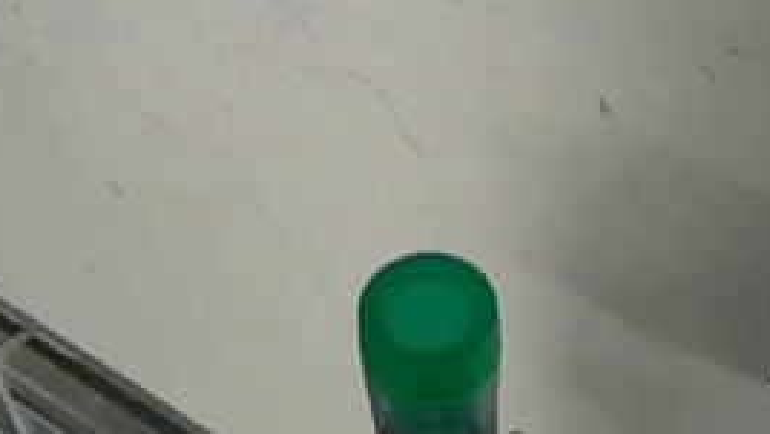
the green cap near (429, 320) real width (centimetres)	1.1
